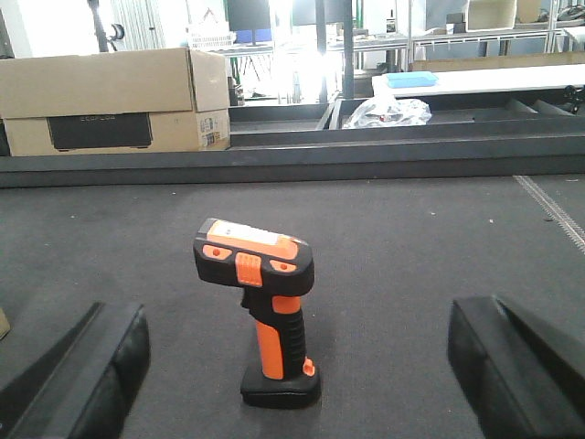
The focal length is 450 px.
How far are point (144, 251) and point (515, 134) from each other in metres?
0.93

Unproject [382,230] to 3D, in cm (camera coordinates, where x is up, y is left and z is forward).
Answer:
(-4.6, -15.3, 76.4)

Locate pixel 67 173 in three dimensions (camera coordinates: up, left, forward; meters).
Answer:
(0.073, 0.537, 1.094)

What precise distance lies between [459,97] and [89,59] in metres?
1.47

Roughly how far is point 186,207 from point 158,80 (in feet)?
0.96

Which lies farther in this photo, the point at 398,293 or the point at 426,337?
the point at 398,293

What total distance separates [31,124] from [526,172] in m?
1.10

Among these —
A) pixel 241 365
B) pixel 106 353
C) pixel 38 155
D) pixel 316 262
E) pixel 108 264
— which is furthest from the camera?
pixel 38 155

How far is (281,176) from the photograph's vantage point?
101.8 centimetres

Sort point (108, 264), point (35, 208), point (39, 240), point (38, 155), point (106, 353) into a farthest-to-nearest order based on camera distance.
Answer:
1. point (38, 155)
2. point (35, 208)
3. point (39, 240)
4. point (108, 264)
5. point (106, 353)

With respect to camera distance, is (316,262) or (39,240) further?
(39,240)

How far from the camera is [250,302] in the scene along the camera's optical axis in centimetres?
41.0

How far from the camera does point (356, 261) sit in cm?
68.4

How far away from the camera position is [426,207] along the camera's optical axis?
0.83 m

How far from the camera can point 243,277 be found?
1.245 ft

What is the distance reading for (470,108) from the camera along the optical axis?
6.274 ft

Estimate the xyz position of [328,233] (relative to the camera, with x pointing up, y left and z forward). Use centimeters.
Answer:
(-5.1, -6.3, 77.5)

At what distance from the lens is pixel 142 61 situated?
0.99 metres

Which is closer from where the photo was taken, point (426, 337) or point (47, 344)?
point (426, 337)

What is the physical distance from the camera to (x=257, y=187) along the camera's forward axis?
1.01m

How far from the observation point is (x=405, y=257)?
683 mm

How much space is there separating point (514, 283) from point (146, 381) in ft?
1.54

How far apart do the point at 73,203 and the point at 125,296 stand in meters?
0.47
